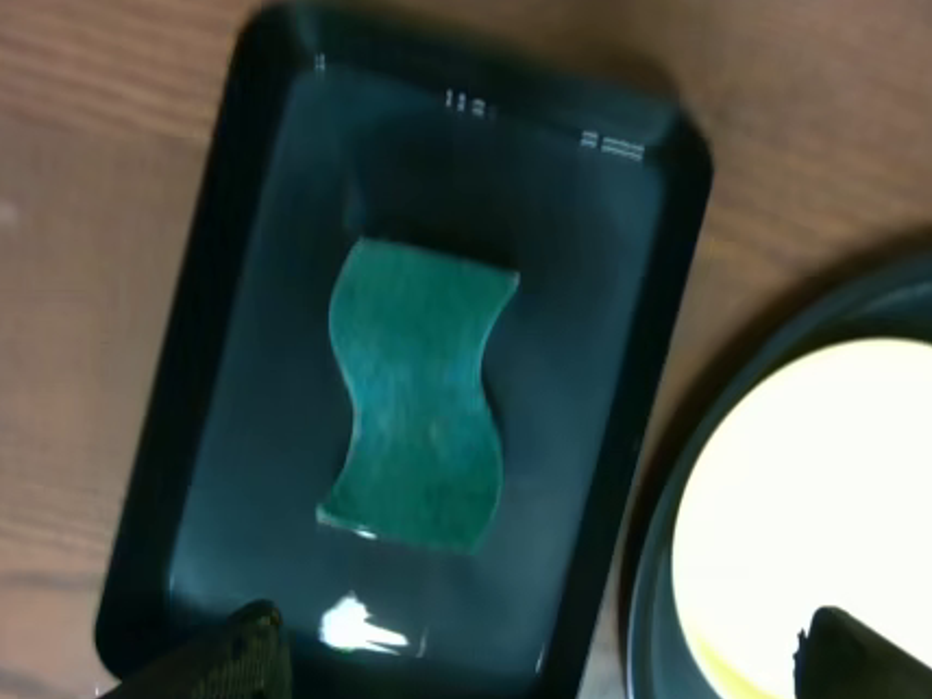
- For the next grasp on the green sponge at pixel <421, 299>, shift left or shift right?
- left
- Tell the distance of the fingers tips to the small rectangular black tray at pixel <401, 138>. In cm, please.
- 26.0 centimeters
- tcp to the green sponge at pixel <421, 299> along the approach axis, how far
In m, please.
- 0.193 meters
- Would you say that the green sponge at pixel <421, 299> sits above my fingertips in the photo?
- yes
